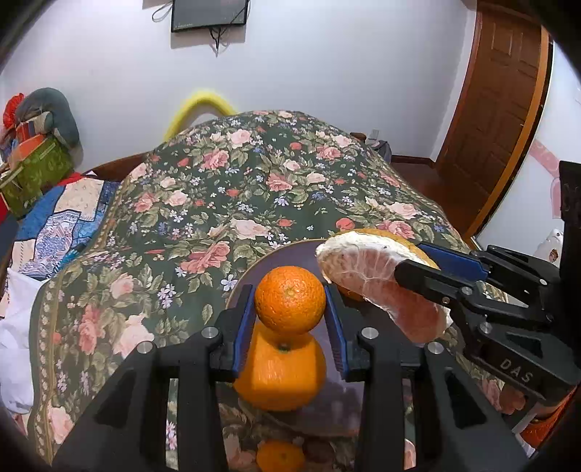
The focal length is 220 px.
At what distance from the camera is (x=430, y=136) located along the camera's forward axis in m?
1.736

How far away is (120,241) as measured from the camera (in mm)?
296

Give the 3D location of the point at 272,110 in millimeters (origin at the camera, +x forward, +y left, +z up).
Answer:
(556, 52, 344)

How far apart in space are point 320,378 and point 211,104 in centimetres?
135.3

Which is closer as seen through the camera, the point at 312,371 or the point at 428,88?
the point at 312,371

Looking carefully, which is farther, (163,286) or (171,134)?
(171,134)

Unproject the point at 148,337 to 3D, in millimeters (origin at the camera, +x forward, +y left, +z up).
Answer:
(154, 127, -92)

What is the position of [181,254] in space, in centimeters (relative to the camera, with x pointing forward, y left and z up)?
(24.2, 13.1, -2.4)

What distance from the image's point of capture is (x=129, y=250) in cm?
23.3

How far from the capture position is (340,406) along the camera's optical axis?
13.6 centimetres

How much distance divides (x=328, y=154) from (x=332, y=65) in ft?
3.550

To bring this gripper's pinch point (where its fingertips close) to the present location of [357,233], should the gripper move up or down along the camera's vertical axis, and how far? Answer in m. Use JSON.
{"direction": "up", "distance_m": 0.035}

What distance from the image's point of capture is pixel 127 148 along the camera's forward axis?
1.049 meters

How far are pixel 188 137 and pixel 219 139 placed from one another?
0.273ft

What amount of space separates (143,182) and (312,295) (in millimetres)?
469

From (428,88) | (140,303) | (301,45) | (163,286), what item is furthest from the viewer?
(428,88)

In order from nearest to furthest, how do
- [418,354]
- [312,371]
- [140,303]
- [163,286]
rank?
[418,354], [312,371], [140,303], [163,286]

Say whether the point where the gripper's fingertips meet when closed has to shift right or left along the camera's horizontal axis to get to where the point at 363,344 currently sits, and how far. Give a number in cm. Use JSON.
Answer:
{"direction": "right", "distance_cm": 2.6}

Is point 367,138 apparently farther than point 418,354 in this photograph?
Yes

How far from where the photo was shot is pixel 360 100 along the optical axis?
1.332 m

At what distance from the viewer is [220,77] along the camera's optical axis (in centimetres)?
98.5

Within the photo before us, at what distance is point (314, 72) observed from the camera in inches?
43.76

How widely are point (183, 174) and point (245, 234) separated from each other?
244 mm

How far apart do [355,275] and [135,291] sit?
21.0 cm

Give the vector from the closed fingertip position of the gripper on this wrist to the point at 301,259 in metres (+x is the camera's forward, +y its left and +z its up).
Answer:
(0.098, -0.011, 0.009)

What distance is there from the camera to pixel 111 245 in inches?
11.53

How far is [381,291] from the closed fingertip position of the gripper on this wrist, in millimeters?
63
